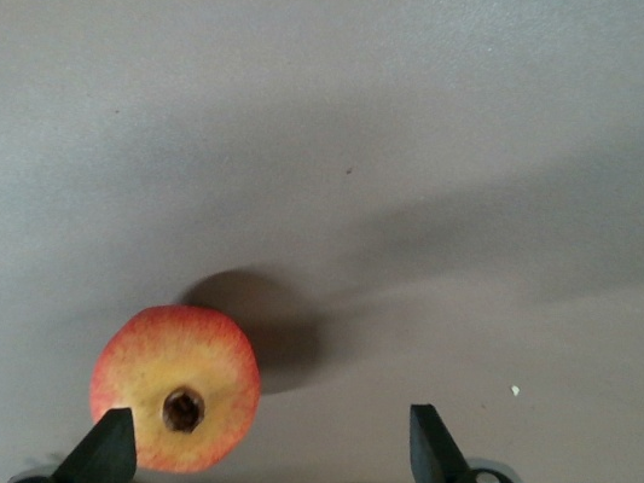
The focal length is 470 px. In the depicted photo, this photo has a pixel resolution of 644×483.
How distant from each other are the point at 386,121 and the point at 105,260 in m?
0.163

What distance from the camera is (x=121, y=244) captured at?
0.242 metres

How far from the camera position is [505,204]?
8.37 inches

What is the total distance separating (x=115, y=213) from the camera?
0.237m

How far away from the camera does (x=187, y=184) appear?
0.744ft

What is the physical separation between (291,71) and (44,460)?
0.298m

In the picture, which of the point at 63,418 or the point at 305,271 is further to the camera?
the point at 63,418

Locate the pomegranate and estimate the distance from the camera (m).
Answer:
(177,388), 0.199 m

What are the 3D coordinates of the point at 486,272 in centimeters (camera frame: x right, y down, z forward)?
(7.8, 1.5, 22.5)

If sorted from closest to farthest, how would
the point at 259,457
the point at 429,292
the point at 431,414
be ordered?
the point at 431,414, the point at 429,292, the point at 259,457

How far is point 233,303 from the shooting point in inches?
9.72

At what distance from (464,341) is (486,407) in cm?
4.2

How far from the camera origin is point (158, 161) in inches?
8.84

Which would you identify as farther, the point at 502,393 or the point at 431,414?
the point at 502,393

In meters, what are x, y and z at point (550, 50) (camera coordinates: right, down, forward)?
(0.091, -0.077, 0.189)

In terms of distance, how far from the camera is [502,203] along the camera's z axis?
213mm

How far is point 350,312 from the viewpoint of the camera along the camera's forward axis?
241mm

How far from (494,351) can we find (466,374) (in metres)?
0.019
